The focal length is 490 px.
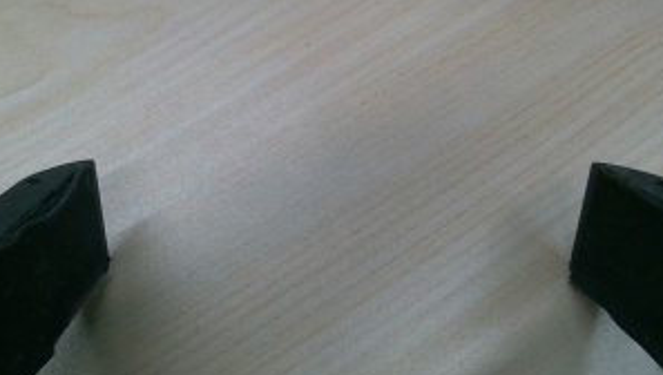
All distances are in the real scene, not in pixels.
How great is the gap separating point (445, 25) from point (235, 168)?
6.5 cm

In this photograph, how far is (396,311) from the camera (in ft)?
0.315

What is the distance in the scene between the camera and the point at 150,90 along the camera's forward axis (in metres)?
0.112

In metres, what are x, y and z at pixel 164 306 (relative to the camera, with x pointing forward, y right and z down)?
(0.094, -0.033, 0.023)

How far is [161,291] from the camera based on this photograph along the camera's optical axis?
0.095 metres

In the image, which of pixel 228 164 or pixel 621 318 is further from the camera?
pixel 228 164

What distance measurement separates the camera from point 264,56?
11.7 centimetres

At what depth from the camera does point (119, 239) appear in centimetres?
9.8

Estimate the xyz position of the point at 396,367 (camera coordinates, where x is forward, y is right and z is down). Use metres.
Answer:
(0.092, 0.012, 0.033)

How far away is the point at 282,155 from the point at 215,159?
1.5 centimetres

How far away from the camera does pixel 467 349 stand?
94 millimetres

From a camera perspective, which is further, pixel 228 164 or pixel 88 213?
pixel 228 164

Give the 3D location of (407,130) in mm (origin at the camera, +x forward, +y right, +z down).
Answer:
(112, 17, -13)

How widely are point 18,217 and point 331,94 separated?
2.79 inches

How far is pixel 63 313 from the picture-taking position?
7.3cm

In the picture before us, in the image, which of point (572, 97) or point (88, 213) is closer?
point (88, 213)

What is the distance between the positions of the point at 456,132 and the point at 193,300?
0.222ft

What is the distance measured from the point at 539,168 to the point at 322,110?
0.162ft

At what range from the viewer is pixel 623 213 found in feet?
0.257

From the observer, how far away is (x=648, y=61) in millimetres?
123

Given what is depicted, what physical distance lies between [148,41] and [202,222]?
0.167ft
